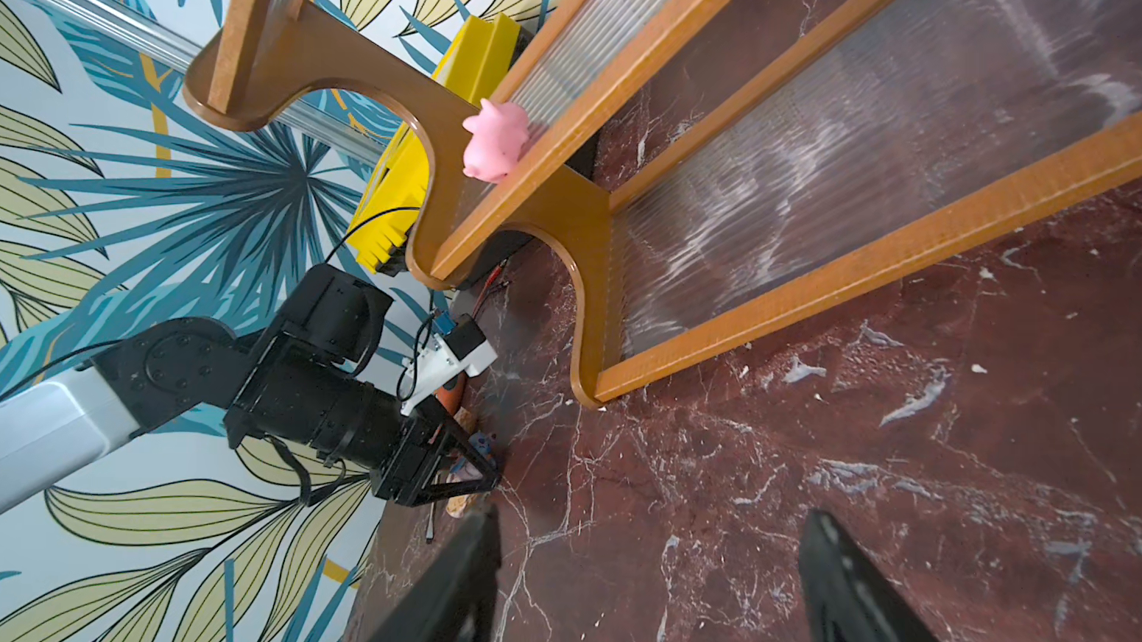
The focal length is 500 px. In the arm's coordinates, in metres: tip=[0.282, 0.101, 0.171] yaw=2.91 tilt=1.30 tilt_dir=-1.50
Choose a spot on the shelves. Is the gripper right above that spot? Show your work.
Shelves: at (945, 229)
Going straight down, the gripper lands at: (977, 616)
Error right in the picture ≈ 0.048 m (measured in the arm's xy plane; from this camera angle, the point appears left of the landing spot)
Error up in the picture ≈ 0.126 m
Picture right, in the arm's axes = (cos(yaw), sin(yaw)) = (cos(2.91), sin(2.91)) = (-0.973, 0.230)
Picture up, in the arm's axes = (-sin(yaw), cos(yaw)) = (-0.230, -0.973)
Move = error right * picture right + error up * picture up = 0.048 * (-0.973, 0.230) + 0.126 * (-0.230, -0.973) = (-0.076, -0.112) m
New position = tip + move = (0.282, 0.101) + (-0.076, -0.112) = (0.206, -0.011) m
Distance to move = sqrt((-0.076)^2 + (-0.112)^2) = 0.135 m
Lined up (within 0.02 m)? 0.135 >= 0.02, so no
